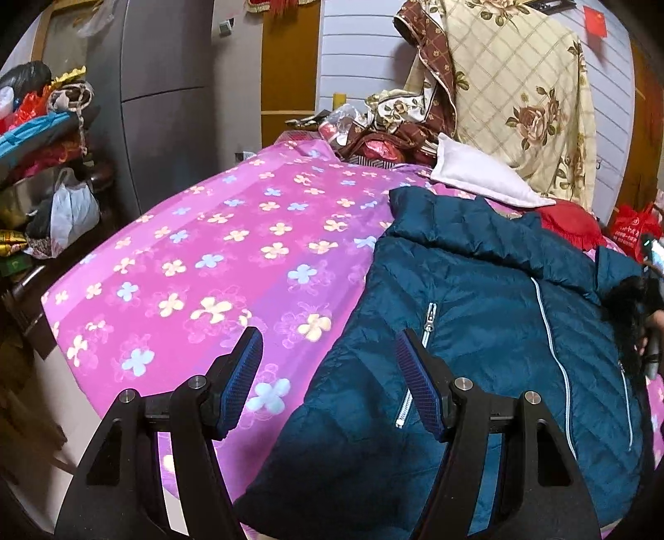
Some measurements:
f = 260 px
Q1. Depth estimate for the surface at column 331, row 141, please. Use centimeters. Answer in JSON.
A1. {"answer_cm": 91.3}

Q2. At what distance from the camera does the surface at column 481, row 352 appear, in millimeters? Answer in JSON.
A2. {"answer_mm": 207}

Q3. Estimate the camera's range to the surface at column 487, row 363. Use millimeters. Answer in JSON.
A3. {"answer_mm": 194}

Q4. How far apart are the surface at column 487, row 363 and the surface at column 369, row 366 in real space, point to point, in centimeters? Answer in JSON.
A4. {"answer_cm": 11.5}

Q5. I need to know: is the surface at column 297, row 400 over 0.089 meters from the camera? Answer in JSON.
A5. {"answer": true}

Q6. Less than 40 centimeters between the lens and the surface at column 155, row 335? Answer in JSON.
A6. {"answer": true}

